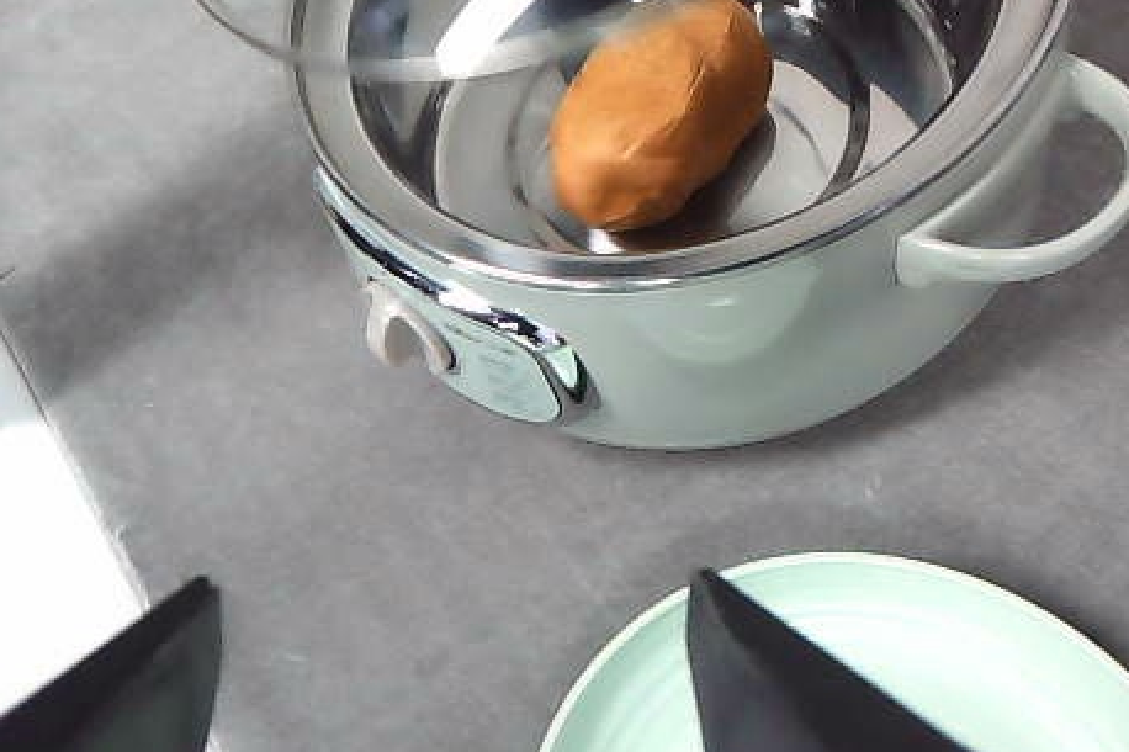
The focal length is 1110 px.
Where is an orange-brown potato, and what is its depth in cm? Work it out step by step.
Location: (666, 99)
Edges: (584, 219), (735, 0)
Size in pixels = sqrt((735 - 584)**2 + (219 - 0)**2) = 266 px
Physical size ~ 8.9 cm
Depth = focal length * physical size / size in pixels = 1110 * 8.9 / 266 = 37.1 cm
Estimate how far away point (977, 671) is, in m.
0.344
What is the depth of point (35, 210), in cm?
56.9
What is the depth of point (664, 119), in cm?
36.0
